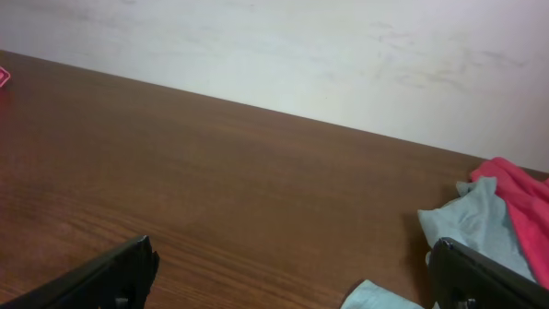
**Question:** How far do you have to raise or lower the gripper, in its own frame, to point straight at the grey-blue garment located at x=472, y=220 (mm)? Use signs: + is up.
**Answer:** -163

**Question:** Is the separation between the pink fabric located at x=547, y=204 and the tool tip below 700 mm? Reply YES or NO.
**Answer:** YES

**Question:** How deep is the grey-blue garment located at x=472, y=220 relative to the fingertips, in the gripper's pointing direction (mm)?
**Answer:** 215

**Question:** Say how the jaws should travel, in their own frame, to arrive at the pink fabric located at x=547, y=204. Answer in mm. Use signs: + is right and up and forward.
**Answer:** [328, -160, 245]

